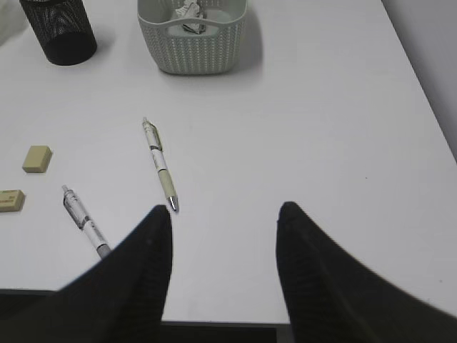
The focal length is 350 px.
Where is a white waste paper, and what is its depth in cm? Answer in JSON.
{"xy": [191, 10], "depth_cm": 59.5}
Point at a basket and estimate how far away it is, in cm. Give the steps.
Position in the image: (180, 51)
Edges: (144, 37), (241, 37)
Span in the image = 241 - 144 = 97 px
Physical span ≈ 13.1 cm
Distance from the camera = focal length * physical span / span in the image = 350 * 13.1 / 97 = 47.3 cm
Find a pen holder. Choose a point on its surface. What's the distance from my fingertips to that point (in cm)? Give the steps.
Where the fingertips would meet: pixel (226, 232), depth ≈ 12.1 cm
Pen holder: pixel (59, 21), depth ≈ 48.6 cm
Forward = object depth - fingertip depth = 48.6 - 12.1 = 36.5 cm
Right of the fingertips ≈ -23.3 cm
Down from the fingertips ≈ -21.3 cm
Total distance = sqrt(forward^2 + right^2 + down^2) = sqrt(36.5^2 + (-23.3)^2 + (-21.3)^2) = 48.3 cm
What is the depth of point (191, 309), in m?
0.321
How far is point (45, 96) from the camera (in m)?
0.492
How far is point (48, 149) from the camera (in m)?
0.423
